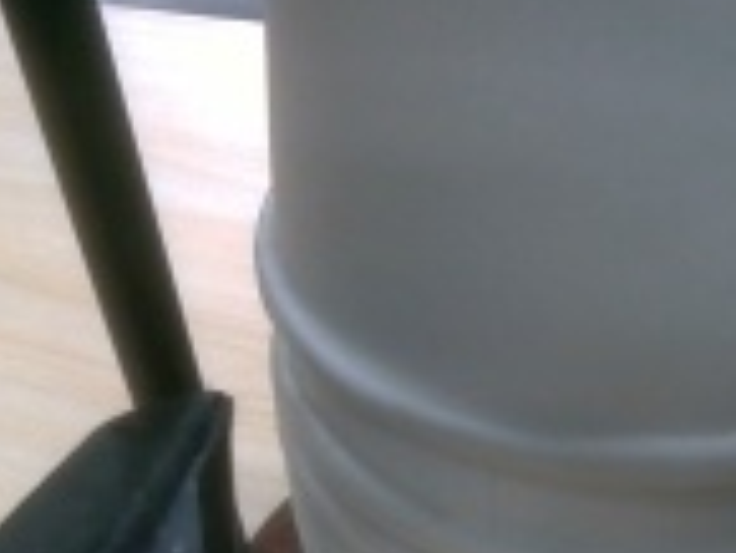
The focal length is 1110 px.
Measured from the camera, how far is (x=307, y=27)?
3.05 inches

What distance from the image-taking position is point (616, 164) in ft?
0.24

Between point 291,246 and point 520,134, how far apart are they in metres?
0.02

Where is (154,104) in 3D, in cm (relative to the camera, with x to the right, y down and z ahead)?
(-6.0, -4.9, 33.5)

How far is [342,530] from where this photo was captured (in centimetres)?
9.8

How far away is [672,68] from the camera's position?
0.07 meters

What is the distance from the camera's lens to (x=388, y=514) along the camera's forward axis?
9.8cm

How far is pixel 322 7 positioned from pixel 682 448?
0.04m

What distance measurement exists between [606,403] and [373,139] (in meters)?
0.03

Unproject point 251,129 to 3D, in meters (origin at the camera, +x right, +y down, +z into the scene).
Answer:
(-0.031, -0.040, 0.316)

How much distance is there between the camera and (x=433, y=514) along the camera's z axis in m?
0.09

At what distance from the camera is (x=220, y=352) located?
0.23 m

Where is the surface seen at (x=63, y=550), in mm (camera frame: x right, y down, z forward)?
(-19, 17, 69)

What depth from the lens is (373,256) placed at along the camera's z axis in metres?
0.09

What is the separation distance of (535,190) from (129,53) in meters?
0.32

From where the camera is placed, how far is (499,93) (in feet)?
0.25
